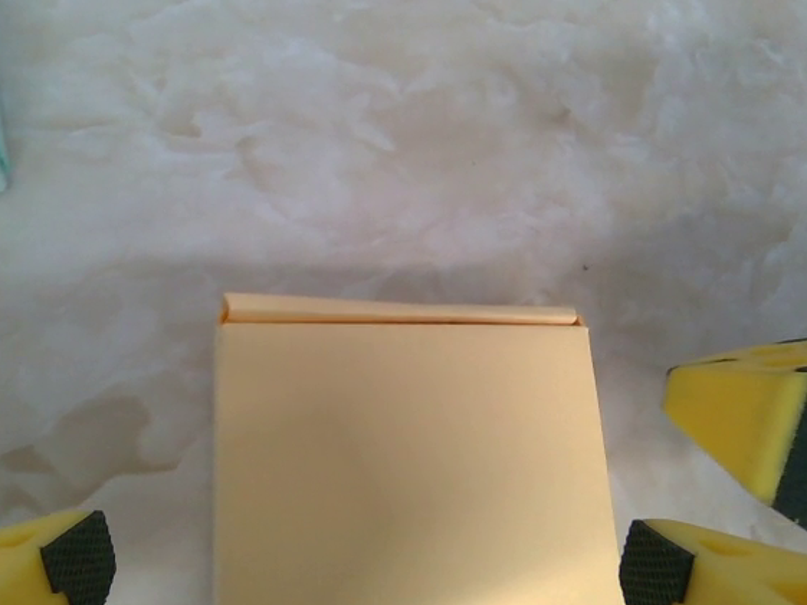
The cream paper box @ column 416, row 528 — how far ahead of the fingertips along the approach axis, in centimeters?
about 3.1 centimeters
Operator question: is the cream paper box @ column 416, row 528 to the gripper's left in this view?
no
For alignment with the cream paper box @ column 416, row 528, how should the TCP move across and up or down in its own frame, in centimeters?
right: 1.2 centimeters / down: 2.7 centimeters
